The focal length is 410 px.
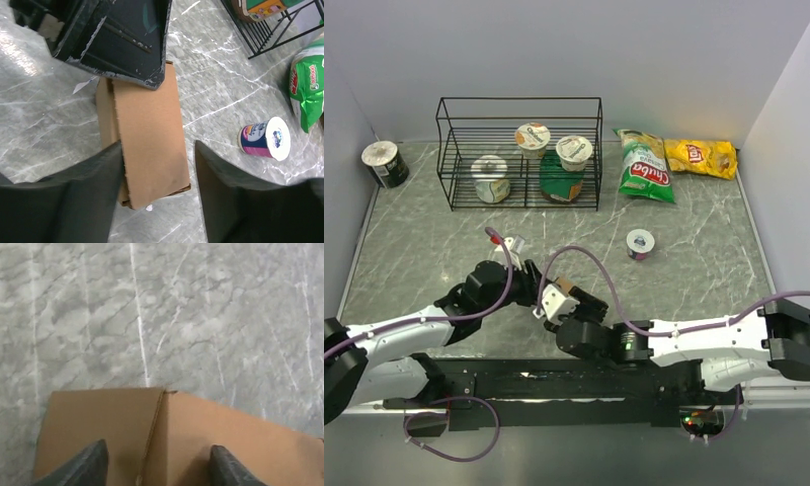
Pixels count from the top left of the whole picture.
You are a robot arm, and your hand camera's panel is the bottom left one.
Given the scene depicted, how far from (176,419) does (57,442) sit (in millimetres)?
83

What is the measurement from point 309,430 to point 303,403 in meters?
0.028

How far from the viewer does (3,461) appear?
20.9cm

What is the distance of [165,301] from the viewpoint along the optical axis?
308mm

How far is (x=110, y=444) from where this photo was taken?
0.161 meters

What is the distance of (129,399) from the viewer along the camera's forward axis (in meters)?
0.163

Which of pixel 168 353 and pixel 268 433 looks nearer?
pixel 268 433

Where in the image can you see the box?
[257,465]

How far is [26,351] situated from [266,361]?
22.3 cm

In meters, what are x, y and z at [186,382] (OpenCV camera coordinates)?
(0.018, 0.014, 0.304)

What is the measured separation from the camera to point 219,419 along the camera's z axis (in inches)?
6.23

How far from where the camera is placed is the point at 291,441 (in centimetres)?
18.6

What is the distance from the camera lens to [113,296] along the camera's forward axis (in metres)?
0.279

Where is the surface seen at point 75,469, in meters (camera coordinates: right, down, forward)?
(-0.024, 0.029, 0.109)

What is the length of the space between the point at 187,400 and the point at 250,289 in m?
0.255

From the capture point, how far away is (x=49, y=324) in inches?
9.62

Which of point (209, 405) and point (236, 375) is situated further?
point (236, 375)

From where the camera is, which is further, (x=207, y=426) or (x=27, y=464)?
(x=27, y=464)
